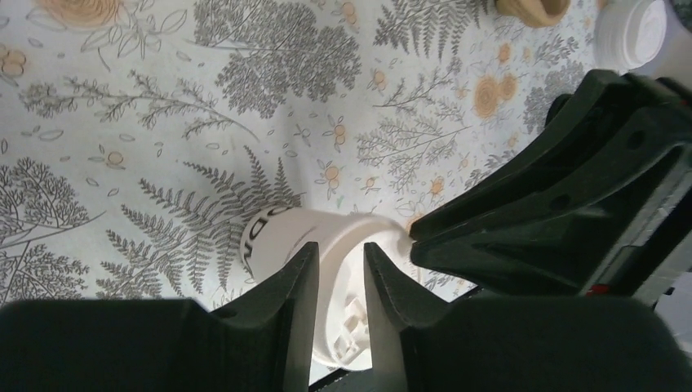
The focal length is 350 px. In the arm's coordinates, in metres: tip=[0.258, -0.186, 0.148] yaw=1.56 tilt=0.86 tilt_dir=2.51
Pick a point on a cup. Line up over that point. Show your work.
Cup: at (281, 228)
Spot straight below the gripper: (241, 192)
Gap right in the picture ≈ 0.009 m
Gap up in the picture ≈ -0.016 m
Picture right, in the arm's axes = (cos(yaw), sin(yaw)) = (cos(1.56), sin(1.56)) = (0.011, 1.000)
Picture up, in the arm's axes = (-sin(yaw), cos(yaw)) = (-1.000, 0.011)
Move = gap right × picture right + gap up × picture up = 0.009 × (0.011, 1.000) + (-0.016) × (-1.000, 0.011) = (0.016, 0.009) m
New position = tip + move = (0.258, -0.186) + (0.016, 0.009) = (0.274, -0.177) m
Length of the move = √(0.016² + 0.009²) = 0.018 m
Already lined up (within 0.02 m)? 0.018 < 0.02, so yes
